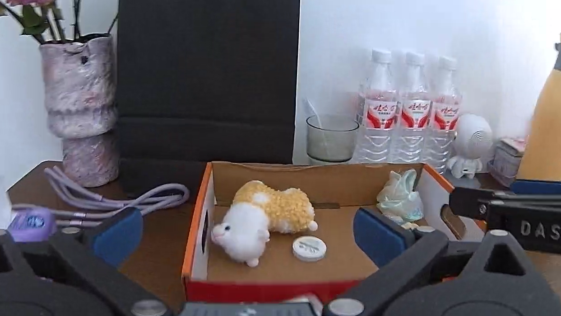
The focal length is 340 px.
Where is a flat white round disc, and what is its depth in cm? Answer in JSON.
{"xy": [310, 249], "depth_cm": 37.4}
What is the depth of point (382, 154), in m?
0.52
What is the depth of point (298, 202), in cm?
40.4
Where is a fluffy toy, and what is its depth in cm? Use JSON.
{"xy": [266, 218], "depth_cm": 38.7}
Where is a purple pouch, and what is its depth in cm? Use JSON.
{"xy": [31, 224], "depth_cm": 28.9}
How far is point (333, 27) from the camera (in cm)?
51.4
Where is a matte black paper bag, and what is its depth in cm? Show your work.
Position in the image: (207, 77)
Endpoints: (116, 80), (296, 84)
Span in the image = sqrt((296 - 116)^2 + (84 - 80)^2) = 180 px
True span ≈ 24.7 cm
Depth = focal length * true span / span in the image = 340 * 24.7 / 180 = 46.7 cm
